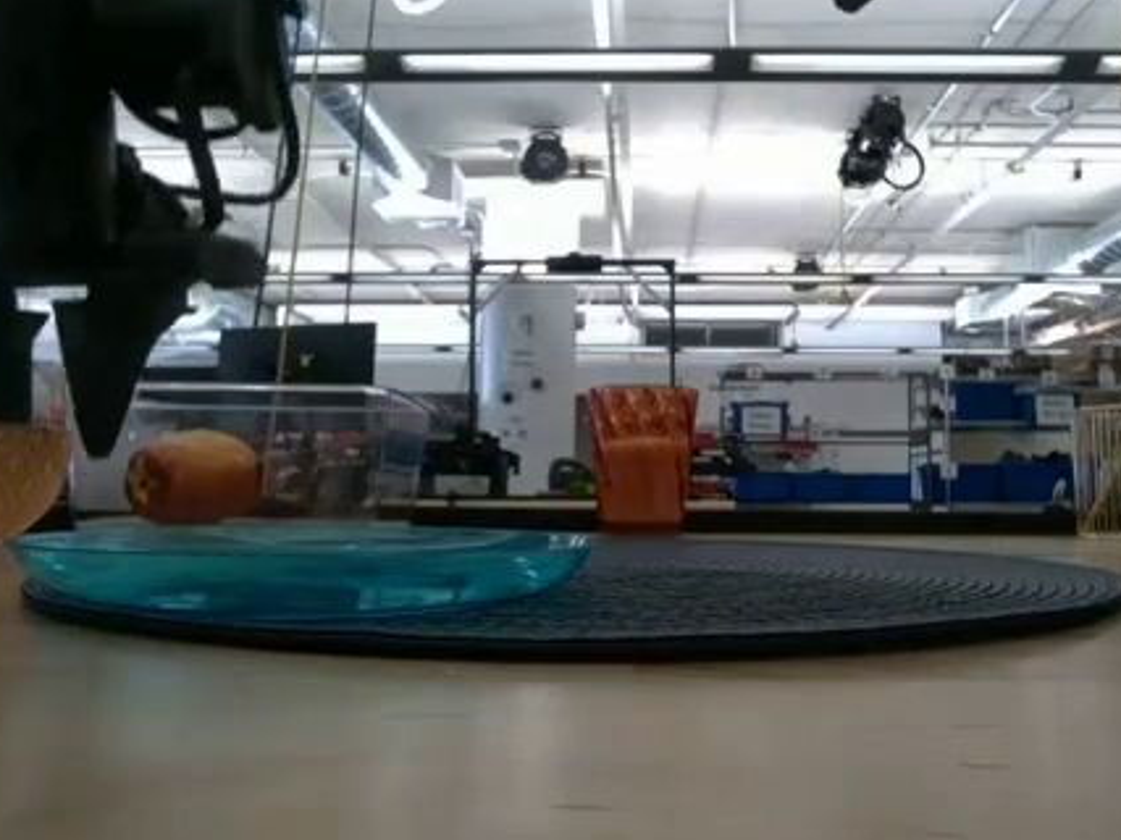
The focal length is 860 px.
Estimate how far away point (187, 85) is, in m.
0.366
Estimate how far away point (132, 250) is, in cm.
34.5
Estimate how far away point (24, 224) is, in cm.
35.6
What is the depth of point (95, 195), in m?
0.378
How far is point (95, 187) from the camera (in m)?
0.378
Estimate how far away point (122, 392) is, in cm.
38.8
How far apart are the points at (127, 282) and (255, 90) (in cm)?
9.9
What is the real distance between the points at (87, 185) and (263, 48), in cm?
9.7
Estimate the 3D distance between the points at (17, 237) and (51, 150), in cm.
4.0
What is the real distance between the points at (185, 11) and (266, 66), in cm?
3.8
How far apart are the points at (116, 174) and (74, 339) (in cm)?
8.7
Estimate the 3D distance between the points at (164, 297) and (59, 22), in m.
0.122
